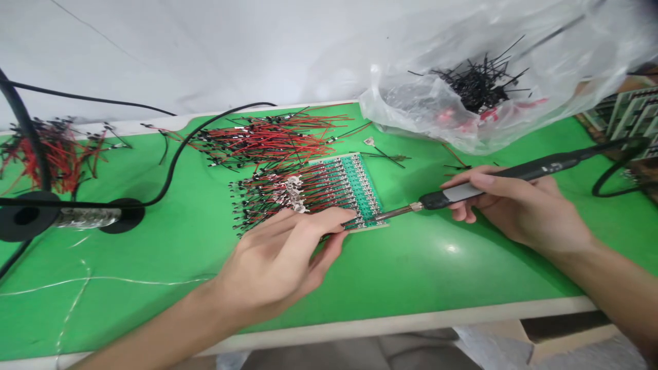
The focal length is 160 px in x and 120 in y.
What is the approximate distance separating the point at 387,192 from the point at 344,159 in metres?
0.080

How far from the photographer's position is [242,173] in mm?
219

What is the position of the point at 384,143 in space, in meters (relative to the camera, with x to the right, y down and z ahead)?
(0.080, -0.080, 0.235)

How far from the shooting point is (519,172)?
150mm

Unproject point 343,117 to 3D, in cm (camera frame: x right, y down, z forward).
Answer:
(2.1, -13.4, 24.2)

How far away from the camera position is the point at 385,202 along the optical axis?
211 millimetres

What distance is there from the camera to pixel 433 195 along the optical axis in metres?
0.166

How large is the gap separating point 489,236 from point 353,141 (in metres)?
0.232

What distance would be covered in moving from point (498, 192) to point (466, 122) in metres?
0.107

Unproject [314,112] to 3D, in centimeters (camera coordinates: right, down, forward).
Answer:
(-2.1, -14.8, 24.7)

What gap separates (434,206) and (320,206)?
0.120 meters

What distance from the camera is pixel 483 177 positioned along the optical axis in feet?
0.470

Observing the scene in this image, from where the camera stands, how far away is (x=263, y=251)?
104mm

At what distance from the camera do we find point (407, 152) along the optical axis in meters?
0.229

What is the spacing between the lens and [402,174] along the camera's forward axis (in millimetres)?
220

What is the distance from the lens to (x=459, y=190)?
0.157 m
